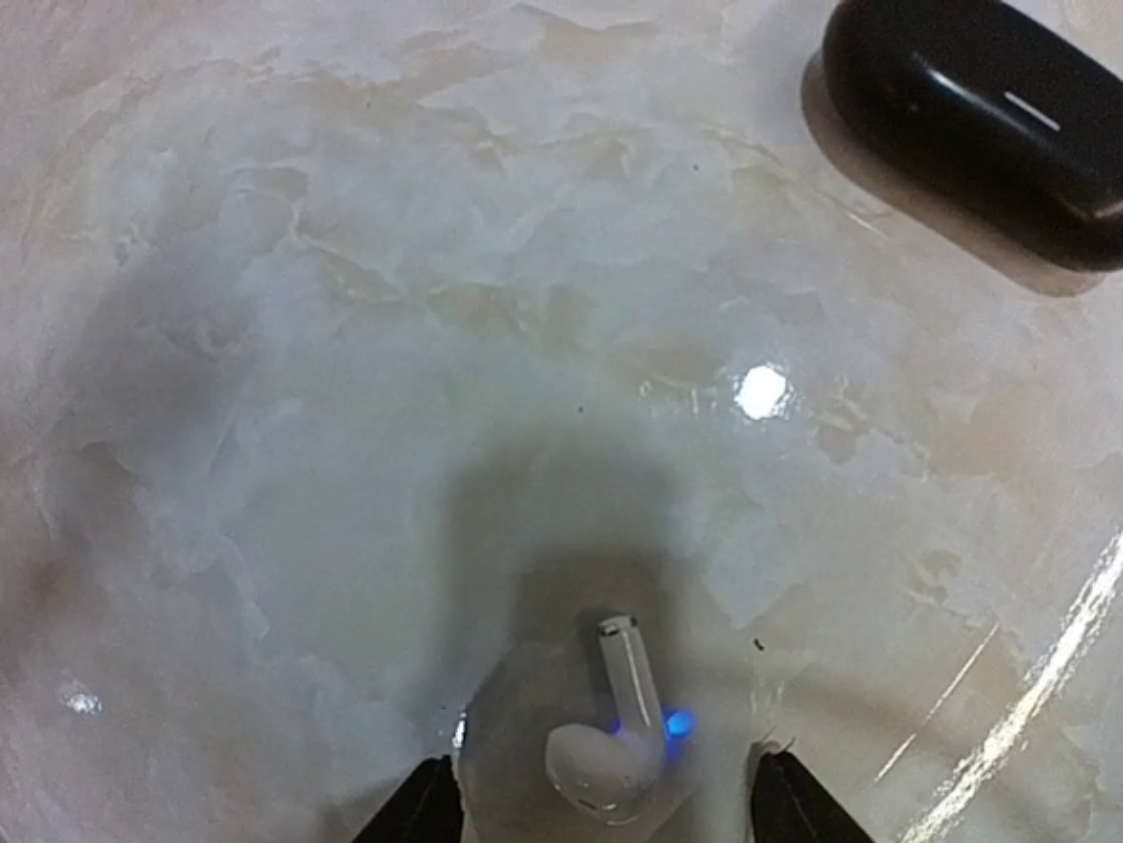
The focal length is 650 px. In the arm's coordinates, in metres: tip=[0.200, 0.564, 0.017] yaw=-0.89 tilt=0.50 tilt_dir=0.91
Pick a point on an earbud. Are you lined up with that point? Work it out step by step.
Earbud: pixel (601, 771)
Going straight down, the gripper lands at: (609, 777)
Offset right in the image ≈ -0.002 m
Offset up in the image ≈ 0.001 m
Image right, in the arm's axes = (cos(yaw), sin(yaw)) = (cos(-0.89), sin(-0.89)) = (0.629, -0.777)
Image up, in the arm's axes = (-sin(yaw), cos(yaw)) = (0.777, 0.629)
Move = offset right × image right + offset up × image up = -0.002 × (0.629, -0.777) + 0.001 × (0.777, 0.629) = (0.000, 0.002) m
New position = tip + move = (0.200, 0.564) + (0.000, 0.002) = (0.200, 0.566) m
Distance to move = √(0.000² + 0.002²) = 0.002 m
Lined up (within 0.02 m)? 0.002 < 0.02, so yes
